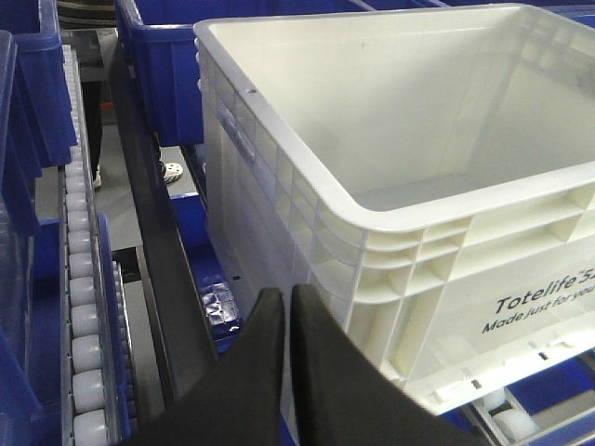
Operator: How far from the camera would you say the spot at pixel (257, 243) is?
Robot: Around 363 millimeters
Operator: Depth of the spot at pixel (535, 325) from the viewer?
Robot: Around 346 millimeters
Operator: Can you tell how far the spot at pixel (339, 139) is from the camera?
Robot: Around 505 millimeters
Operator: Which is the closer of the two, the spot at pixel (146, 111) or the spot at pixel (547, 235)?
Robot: The spot at pixel (547, 235)
